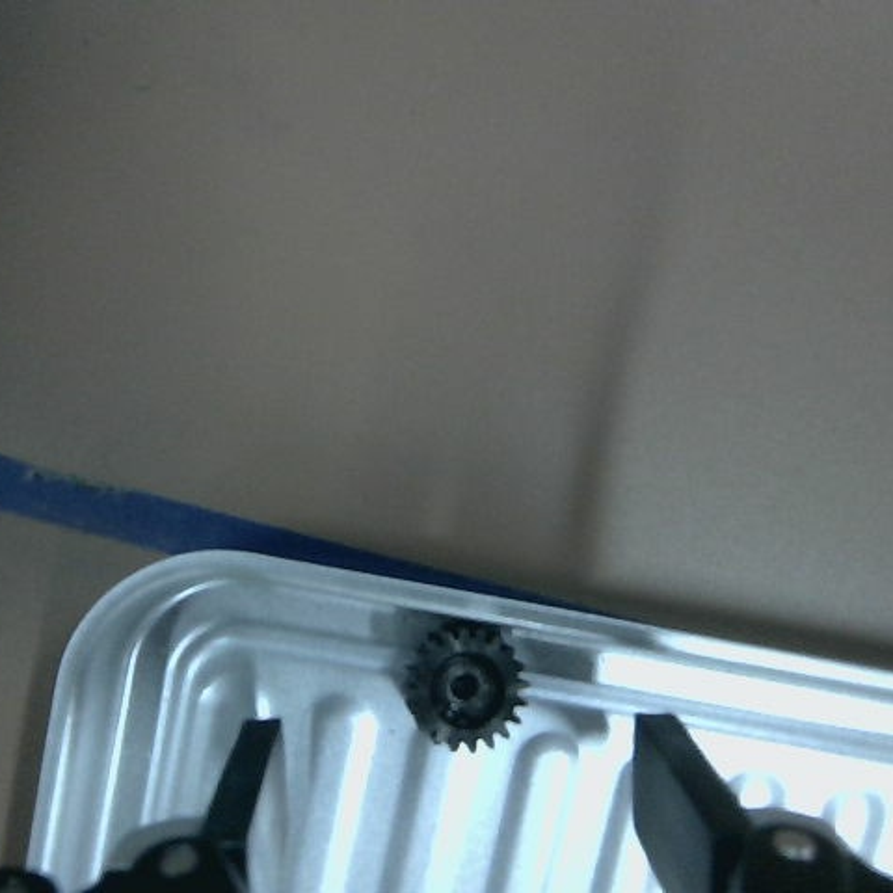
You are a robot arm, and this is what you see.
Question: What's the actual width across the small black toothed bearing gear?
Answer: 0.022 meters

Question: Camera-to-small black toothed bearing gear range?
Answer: 0.156 meters

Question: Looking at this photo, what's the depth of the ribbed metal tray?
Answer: 0.160 meters

